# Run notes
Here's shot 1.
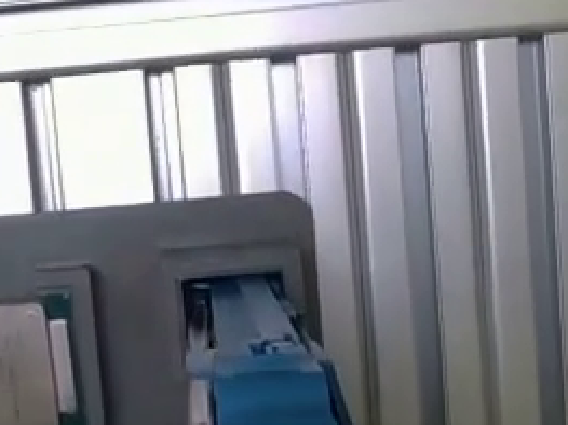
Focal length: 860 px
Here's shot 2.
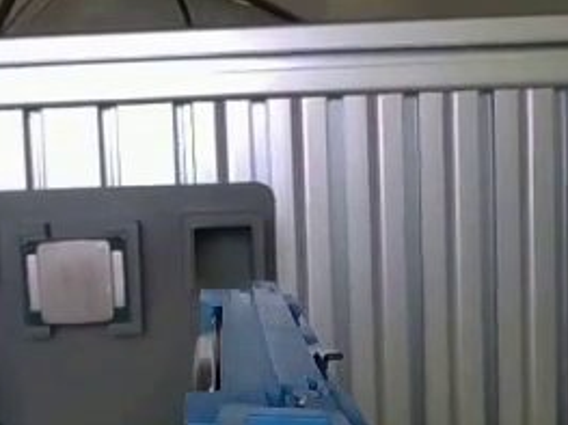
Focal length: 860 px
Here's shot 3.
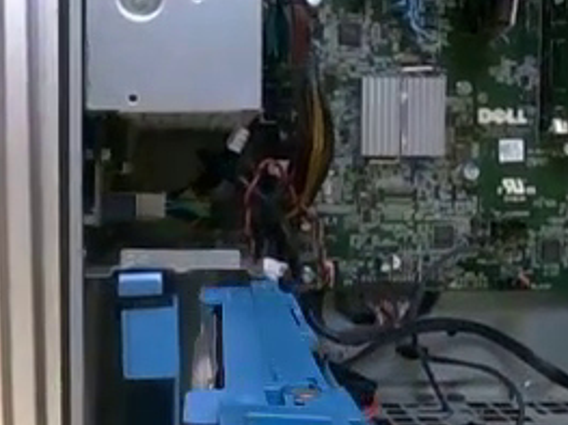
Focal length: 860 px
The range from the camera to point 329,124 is 398 mm.
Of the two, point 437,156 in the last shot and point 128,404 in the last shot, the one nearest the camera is point 128,404 in the last shot.
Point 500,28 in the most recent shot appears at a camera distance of 410 mm.
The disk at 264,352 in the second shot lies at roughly 171 mm from the camera.
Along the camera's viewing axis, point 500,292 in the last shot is 486 mm out.
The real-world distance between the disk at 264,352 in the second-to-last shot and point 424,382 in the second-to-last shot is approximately 310 mm.
